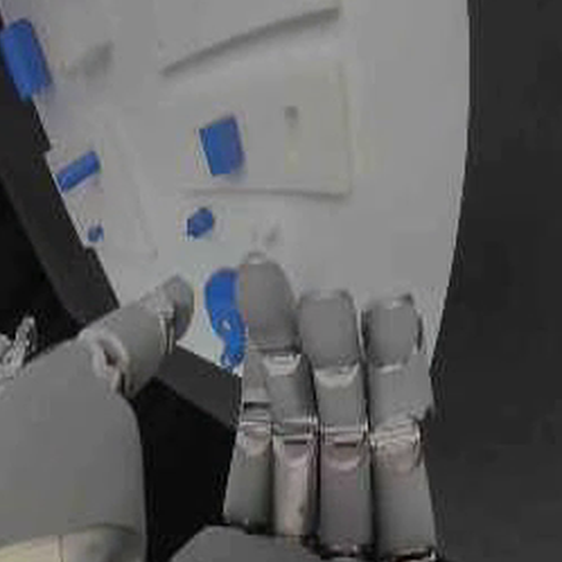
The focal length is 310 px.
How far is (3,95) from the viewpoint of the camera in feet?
0.991

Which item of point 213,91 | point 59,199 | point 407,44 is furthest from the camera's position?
point 59,199

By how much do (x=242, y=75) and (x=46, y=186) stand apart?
38.4 cm

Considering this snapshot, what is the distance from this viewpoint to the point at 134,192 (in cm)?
23.6

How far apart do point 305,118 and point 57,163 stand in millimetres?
278

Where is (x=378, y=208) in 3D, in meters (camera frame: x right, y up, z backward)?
(0.048, 0.029, -0.150)

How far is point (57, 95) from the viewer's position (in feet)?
0.761

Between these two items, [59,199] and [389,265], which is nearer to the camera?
[389,265]

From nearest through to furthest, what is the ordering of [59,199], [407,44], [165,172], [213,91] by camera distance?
[407,44] < [213,91] < [165,172] < [59,199]

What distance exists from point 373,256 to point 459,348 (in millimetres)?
69

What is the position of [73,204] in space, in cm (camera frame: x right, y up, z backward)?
(-22.4, 7.8, -29.0)

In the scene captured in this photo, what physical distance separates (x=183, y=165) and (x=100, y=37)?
96 mm

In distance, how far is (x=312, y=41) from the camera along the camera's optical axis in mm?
126

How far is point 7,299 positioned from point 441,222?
1441 millimetres

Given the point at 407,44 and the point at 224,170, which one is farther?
the point at 224,170

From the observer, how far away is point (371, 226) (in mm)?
156

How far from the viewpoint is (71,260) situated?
1.473 feet

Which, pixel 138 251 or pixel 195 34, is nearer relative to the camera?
pixel 195 34

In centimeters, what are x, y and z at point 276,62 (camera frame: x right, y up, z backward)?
(0.1, 8.4, -13.9)

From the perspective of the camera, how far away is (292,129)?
0.475 ft

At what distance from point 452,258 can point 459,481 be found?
6.48 inches

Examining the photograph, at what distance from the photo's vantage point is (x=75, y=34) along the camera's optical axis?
6.06 inches

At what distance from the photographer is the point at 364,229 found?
159 millimetres
